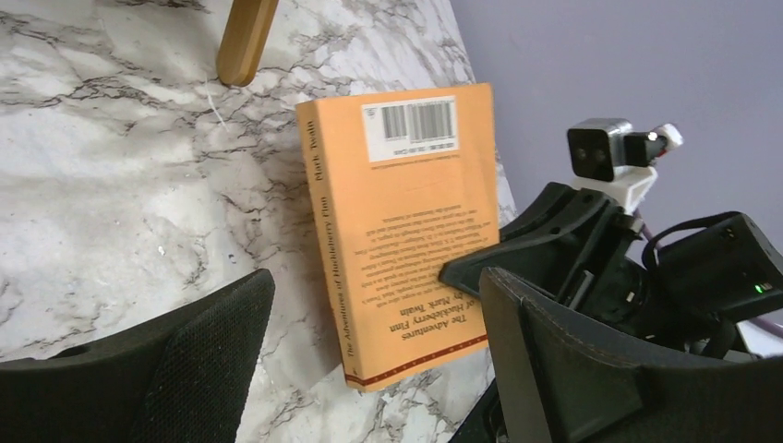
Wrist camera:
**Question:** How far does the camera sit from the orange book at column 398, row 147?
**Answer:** Roughly 225 mm

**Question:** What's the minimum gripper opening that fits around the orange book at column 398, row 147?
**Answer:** Roughly 113 mm

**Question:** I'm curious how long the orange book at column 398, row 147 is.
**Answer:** Roughly 169 mm

